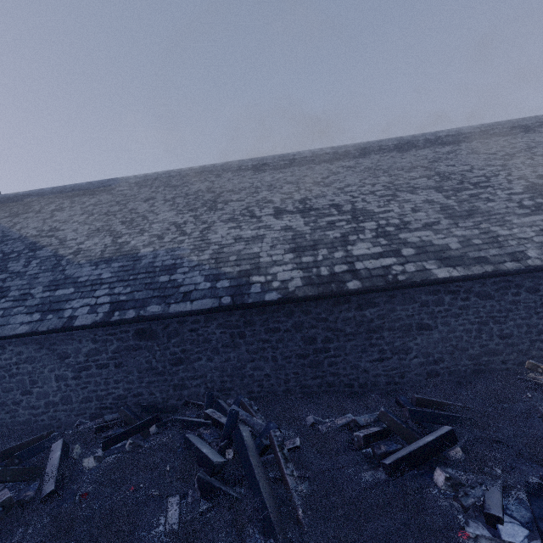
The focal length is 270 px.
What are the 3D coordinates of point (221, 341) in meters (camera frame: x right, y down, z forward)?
(-1.27, 1.78, 6.92)

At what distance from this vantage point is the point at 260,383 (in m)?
6.90

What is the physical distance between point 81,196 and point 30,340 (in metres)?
7.99

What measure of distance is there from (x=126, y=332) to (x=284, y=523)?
18.1ft

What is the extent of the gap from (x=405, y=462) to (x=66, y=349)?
8.01 meters

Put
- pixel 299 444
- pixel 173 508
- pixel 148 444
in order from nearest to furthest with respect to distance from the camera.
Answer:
1. pixel 173 508
2. pixel 299 444
3. pixel 148 444

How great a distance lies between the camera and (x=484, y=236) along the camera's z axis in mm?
7414

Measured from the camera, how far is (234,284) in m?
7.22

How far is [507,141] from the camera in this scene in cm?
1166

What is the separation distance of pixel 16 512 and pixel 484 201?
1311 cm

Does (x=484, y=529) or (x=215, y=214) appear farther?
(x=215, y=214)

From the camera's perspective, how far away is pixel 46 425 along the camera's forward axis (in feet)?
23.4

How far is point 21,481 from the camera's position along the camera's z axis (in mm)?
4977

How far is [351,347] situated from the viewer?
268 inches

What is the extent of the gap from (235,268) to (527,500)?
673 centimetres

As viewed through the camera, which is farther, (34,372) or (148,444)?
(34,372)

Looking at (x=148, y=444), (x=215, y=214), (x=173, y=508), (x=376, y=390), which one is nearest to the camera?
(x=173, y=508)

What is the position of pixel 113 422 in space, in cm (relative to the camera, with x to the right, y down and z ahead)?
(-384, 365, 659)

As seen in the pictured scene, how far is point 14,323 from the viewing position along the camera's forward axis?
7164 millimetres

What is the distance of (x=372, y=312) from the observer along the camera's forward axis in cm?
677

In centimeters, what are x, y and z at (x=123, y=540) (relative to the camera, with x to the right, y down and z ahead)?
(-205, 373, 376)

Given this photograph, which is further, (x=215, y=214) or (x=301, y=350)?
(x=215, y=214)

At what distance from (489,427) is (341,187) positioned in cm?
829
